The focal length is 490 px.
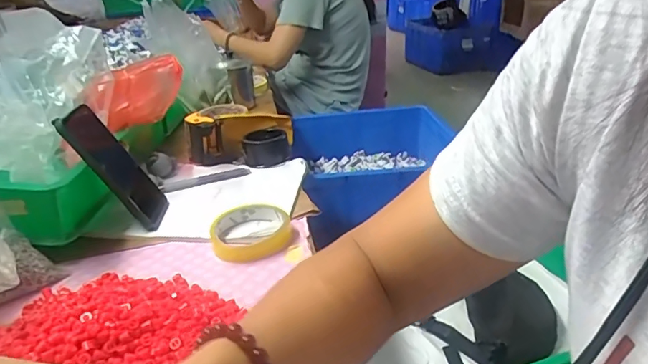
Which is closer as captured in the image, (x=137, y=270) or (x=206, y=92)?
(x=137, y=270)

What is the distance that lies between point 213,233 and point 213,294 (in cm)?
10.6

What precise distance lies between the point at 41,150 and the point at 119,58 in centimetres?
94.7

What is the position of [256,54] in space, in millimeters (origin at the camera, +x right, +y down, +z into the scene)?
(-200, -378, 1444)

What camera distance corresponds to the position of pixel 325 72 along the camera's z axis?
5.431 ft

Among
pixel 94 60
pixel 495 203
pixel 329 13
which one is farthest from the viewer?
pixel 329 13

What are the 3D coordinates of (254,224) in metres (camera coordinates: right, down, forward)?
(-0.089, 0.054, 0.622)

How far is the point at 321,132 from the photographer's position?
1566 millimetres

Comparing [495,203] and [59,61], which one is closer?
[495,203]

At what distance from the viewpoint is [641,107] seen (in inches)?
7.50

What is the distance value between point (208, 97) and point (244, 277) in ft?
2.039

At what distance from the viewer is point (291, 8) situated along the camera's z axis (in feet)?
5.195

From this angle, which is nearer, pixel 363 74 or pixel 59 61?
pixel 59 61

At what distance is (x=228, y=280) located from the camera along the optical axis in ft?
1.734

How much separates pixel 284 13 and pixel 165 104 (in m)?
0.935

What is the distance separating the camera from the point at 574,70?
0.213 metres

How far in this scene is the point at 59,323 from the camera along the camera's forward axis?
0.419m

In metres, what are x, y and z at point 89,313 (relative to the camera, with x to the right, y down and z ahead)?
(-0.208, 0.116, 0.433)

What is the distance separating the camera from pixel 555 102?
219 mm

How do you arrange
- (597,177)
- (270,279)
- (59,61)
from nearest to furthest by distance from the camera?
(597,177) → (270,279) → (59,61)

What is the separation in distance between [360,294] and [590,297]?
0.407 feet

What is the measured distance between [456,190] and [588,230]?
0.073 m

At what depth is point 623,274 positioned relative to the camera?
209 millimetres
